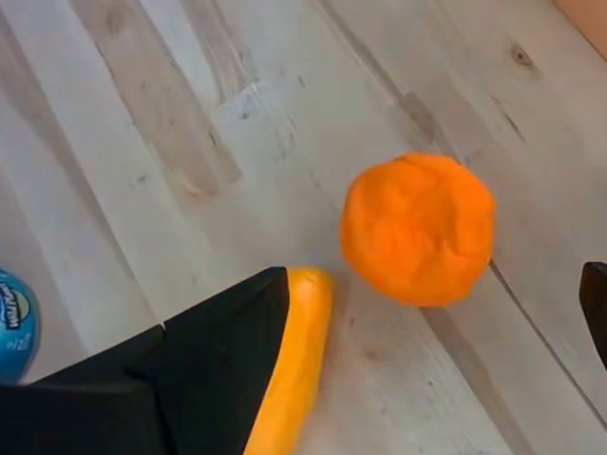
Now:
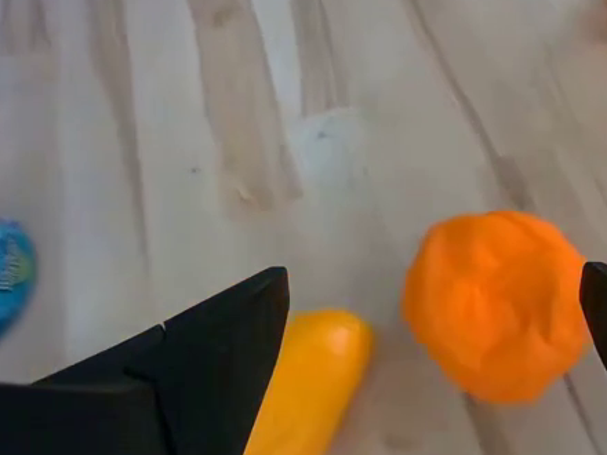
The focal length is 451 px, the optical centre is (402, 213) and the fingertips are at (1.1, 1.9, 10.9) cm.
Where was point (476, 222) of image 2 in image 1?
[384, 172]
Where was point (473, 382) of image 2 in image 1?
[411, 296]
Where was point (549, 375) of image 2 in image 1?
[469, 277]
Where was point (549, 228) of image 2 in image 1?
[446, 160]
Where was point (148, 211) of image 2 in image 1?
[113, 226]
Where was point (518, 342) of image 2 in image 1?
[436, 259]
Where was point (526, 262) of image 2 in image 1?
[430, 195]
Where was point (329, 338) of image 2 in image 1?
[297, 291]
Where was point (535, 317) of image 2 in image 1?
[446, 237]
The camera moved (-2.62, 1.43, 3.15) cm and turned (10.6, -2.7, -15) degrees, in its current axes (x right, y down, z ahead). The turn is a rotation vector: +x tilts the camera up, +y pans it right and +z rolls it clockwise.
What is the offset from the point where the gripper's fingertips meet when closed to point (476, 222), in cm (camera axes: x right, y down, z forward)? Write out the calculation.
Match in image 1: (384, 172)
Lens distortion: small
Without the rotation = (384, 172) rotated by (-10.6, 2.7, 15) degrees = (405, 254)
Disparity in x = 405 - 476 = -71 px
Pixels from centre = 405 - 402 = 3 px
Depth = (focal length * move right - pixels from centre * move ahead) / disparity = (451 * (-2.62) - 3 * 3.15) / (-71) = (-1181.62 - 9.45) / (-71) = -1191.07 / (-71) = 16.8 cm
Right of the camera = (x - centre x) * depth / focal length = (476 - 402) * 16.8 / 451 = 2.8 cm
Down from the camera = (y - centre y) * depth / focal length = (222 - 213) * 16.8 / 451 = 0.3 cm
Offset = (right, down, depth) - fingertips = (2.8, 0.3, 16.8) - (1.1, 1.9, 10.9) = (1.7, -1.6, 5.9) cm
Would the fingertips close on that exact spot? no
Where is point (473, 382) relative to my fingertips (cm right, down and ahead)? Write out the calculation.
Match in image 1: (411, 296)
Lens distortion: small
Without the rotation = (411, 296) rotated by (-10.6, 2.7, 15) degrees = (399, 388)
Disparity in x = 399 - 473 = -74 px
Pixels from centre = 399 - 402 = -3 px
Depth = (focal length * move right - pixels from centre * move ahead) / disparity = (451 * (-2.62) - (-3) * 3.15) / (-74) = (-1181.62 - (-9.45)) / (-74) = -1172.17 / (-74) = 15.8 cm
Right of the camera = (x - centre x) * depth / focal length = (473 - 402) * 15.8 / 451 = 2.5 cm
Down from the camera = (y - centre y) * depth / focal length = (382 - 213) * 15.8 / 451 = 5.9 cm
Offset = (right, down, depth) - fingertips = (2.5, 5.9, 15.8) - (1.1, 1.9, 10.9) = (1.4, 4.0, 4.9) cm
Would the fingertips close on that exact spot? no
